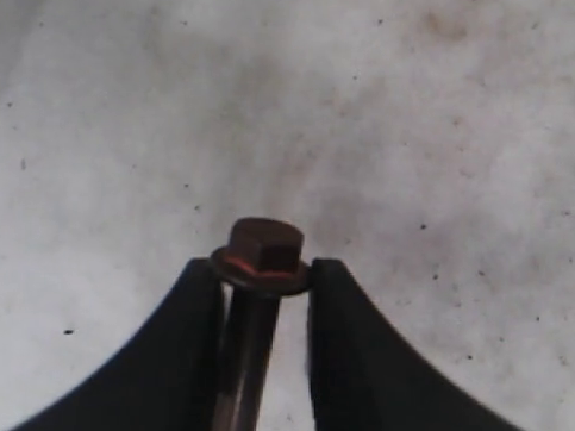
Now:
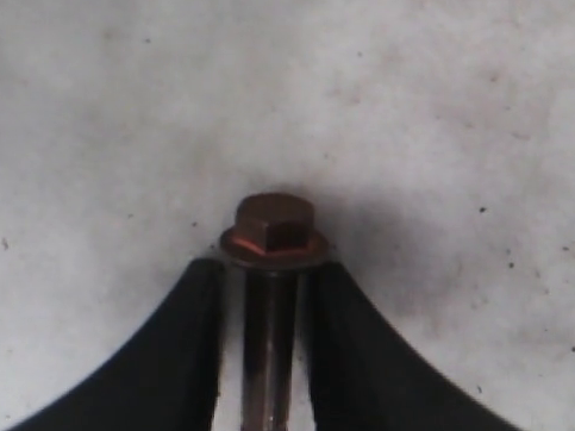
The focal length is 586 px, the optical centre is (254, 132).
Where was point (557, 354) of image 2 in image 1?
[455, 358]
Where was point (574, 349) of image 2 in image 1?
[470, 357]
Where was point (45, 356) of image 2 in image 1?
[30, 269]
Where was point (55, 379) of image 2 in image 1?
[34, 290]
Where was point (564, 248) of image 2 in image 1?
[481, 272]
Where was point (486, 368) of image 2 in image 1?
hidden
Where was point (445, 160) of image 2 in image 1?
[403, 179]
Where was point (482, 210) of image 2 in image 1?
[423, 227]
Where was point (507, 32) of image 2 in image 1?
[475, 88]
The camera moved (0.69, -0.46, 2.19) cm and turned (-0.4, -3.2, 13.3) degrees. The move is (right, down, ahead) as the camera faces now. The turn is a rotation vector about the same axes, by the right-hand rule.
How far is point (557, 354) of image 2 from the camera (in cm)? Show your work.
Same point in image 1: (455, 358)
Lens distortion: small
With the camera's turn undone = (455, 358) rotated by (0.4, 3.2, -13.3) degrees = (539, 301)
Parallax in y = 301 - 354 = -53 px
Pixels from centre = 301 - 132 = 169 px
Depth = (focal length × move down - pixels from centre × move ahead) / parallax = (586 × (-0.46) - 169 × 2.19) / (-53) = (-269.56 - 370.11) / (-53) = -639.67 / (-53) = 12.1 cm
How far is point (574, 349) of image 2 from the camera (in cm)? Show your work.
Same point in image 1: (470, 357)
Lens distortion: small
With the camera's turn undone = (470, 357) rotated by (0.4, 3.2, -13.3) degrees = (554, 297)
Parallax in y = 297 - 349 = -52 px
Pixels from centre = 297 - 132 = 165 px
Depth = (focal length × move down - pixels from centre × move ahead) / parallax = (586 × (-0.46) - 165 × 2.19) / (-52) = (-269.56 - 361.35) / (-52) = -630.91 / (-52) = 12.1 cm
